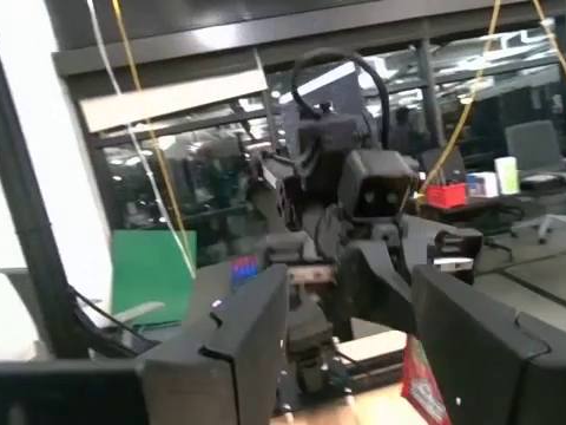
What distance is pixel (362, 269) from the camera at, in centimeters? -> 26 cm.
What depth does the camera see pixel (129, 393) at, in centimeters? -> 4 cm.
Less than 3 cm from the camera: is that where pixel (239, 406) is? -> No.
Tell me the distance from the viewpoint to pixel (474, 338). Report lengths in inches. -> 3 in.
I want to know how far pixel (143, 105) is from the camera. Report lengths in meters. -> 3.65 m.
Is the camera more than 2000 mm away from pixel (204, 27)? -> Yes.
